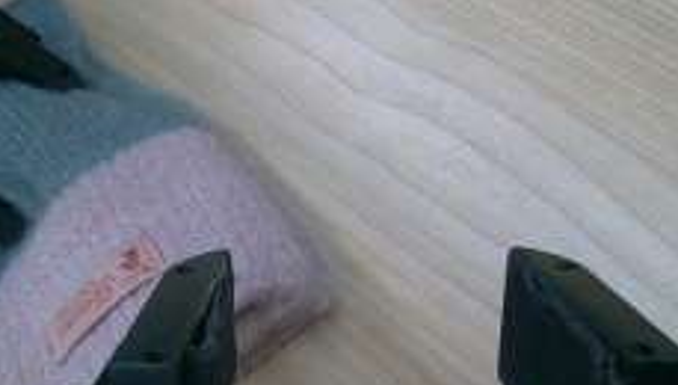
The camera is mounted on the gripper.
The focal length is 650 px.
the spot at (330, 285) range from camera: 6.4 in
the spot at (569, 315) distance from viewpoint: 3.1 in
the spot at (578, 7) observed depth: 7.6 in
the spot at (10, 244)–the spot at (312, 270) distance: 3.2 in
the spot at (54, 99) depth (from camera): 7.1 in
sensor-to-spot at (312, 270) distance: 6.2 in
